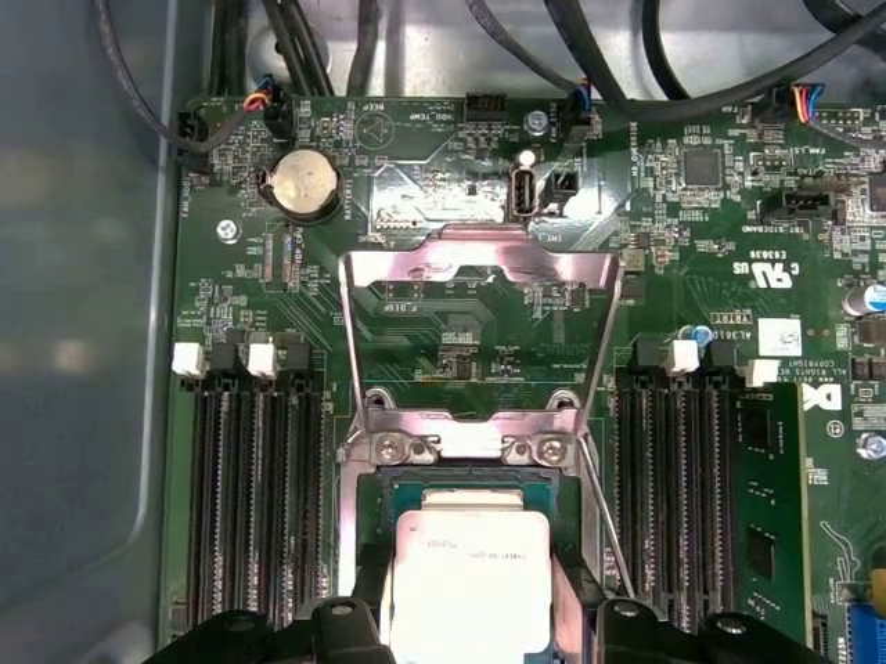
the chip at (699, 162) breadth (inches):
0.4
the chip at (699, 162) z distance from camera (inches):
6.7
